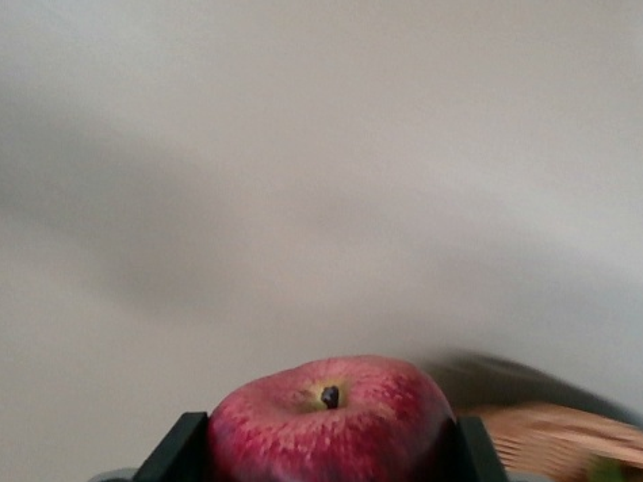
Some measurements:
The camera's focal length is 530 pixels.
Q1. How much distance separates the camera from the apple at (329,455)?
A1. 124 mm

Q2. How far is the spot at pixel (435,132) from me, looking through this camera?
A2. 327 mm

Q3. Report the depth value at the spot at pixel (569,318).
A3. 364 mm

